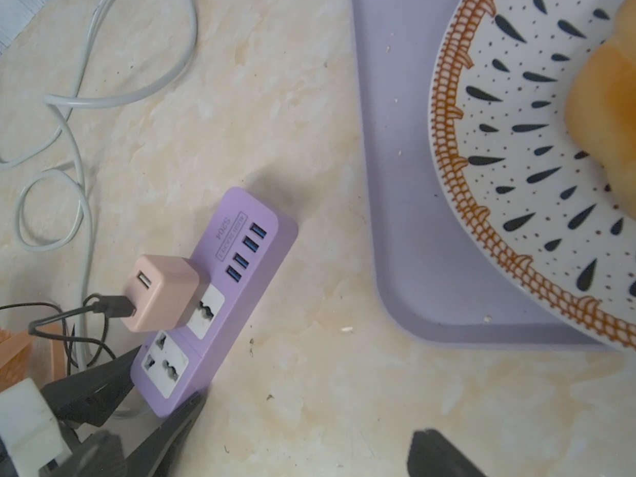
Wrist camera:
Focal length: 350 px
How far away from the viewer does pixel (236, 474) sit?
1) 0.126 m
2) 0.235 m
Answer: 2
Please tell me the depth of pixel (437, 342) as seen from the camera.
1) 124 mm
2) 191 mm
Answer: 2
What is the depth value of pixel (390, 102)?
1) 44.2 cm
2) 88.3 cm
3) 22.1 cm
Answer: 3
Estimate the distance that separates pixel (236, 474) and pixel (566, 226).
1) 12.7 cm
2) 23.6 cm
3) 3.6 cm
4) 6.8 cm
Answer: 2
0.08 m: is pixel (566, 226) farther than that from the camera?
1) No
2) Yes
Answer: 2
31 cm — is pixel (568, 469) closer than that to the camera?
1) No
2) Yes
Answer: 2
